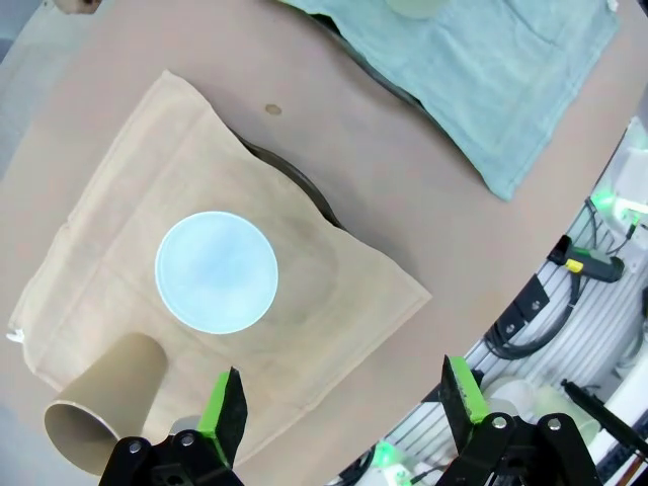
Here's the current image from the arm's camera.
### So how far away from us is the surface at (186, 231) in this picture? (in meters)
About 0.31m.

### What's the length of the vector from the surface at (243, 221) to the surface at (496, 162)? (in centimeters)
About 28cm.

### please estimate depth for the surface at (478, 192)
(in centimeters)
About 38cm.

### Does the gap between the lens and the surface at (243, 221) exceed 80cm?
No.

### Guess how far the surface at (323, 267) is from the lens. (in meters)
About 0.37m.

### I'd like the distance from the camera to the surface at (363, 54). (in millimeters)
About 327mm.

